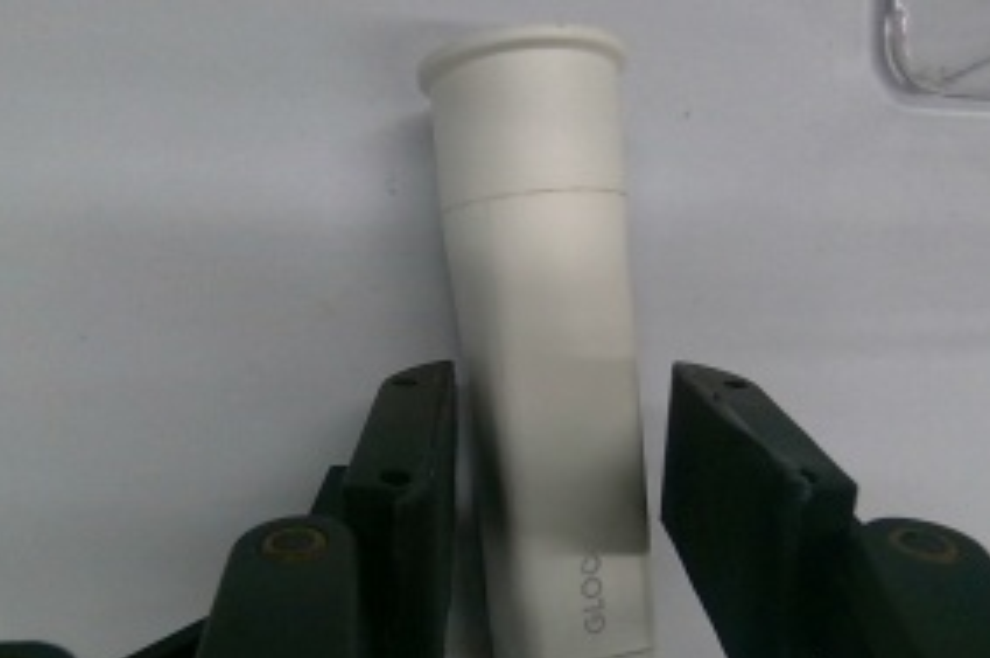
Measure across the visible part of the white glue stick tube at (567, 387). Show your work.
Physical size ≈ 1.9 cm
Opposite edges: (471, 393), (635, 384)
Size in the image = √((635 − 471)² + (393 − 384)²) = 164 px
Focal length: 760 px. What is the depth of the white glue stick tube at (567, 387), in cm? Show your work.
Depth = focal length × physical size / size in the image = 760 × 1.9 / 164 = 8.8 cm
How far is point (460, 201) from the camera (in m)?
0.095
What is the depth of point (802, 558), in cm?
7.2
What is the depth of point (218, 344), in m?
0.106
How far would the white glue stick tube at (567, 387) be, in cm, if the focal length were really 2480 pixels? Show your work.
Depth = focal length × physical size / size in the image = 2480 × 1.9 / 164 = 28.7 cm
